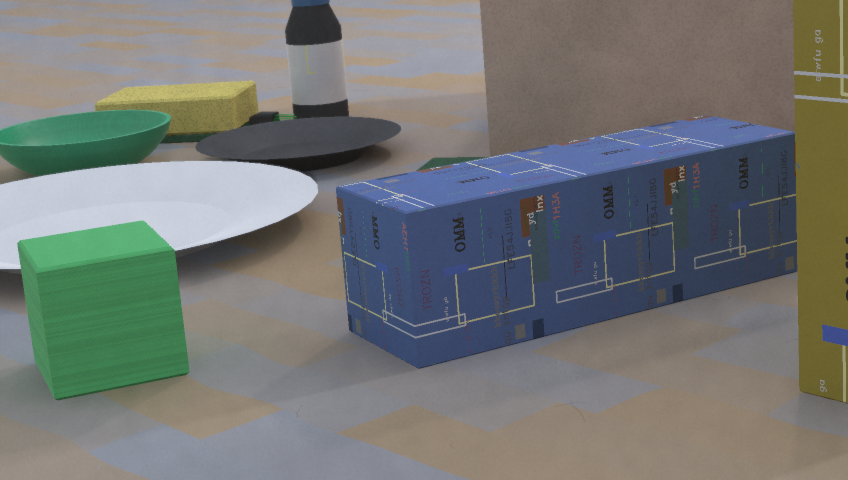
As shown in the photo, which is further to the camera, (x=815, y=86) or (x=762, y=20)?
(x=762, y=20)

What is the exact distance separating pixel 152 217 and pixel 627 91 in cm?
29.1

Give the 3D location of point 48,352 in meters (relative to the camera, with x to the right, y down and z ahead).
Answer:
(-0.154, 0.046, 0.638)

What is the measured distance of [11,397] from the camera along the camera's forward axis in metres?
0.654

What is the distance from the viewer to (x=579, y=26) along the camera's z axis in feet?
2.908

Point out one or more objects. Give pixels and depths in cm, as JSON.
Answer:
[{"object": "cube", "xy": [103, 308], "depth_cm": 64.3}]

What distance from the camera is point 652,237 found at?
0.694m

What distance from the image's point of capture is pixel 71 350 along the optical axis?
642 millimetres

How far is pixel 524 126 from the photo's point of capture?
2.983ft

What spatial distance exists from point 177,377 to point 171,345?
0.049ft

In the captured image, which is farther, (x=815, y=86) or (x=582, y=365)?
(x=582, y=365)

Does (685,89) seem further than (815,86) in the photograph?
Yes

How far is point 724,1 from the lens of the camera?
86.5 centimetres

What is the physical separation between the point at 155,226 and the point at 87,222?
5.1 cm

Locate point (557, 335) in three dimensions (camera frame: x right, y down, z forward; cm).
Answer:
(5.8, 4.1, 67.7)

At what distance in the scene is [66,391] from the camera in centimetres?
64.5

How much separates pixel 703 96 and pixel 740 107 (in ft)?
0.071

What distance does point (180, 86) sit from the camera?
1.231 metres
